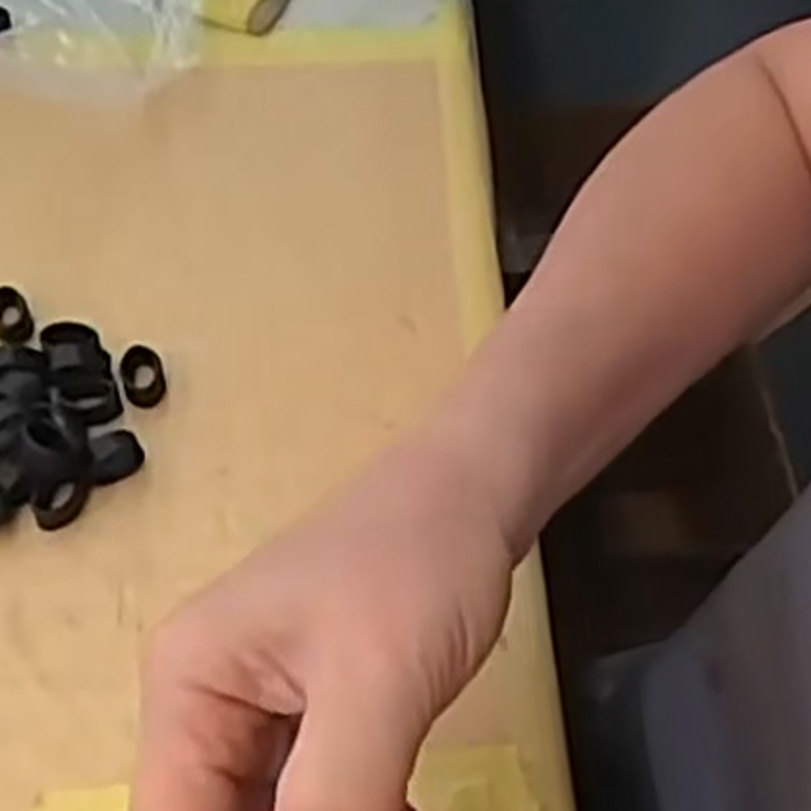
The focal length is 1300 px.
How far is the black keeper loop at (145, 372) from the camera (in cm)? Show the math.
Edges: (141, 344), (141, 408)
Actual size ~ 2.2 cm
Size in pixels = 408 - 344 = 64 px
Distance = focal length * actual size / size in pixels = 1300 * 2.2 / 64 = 44.7 cm
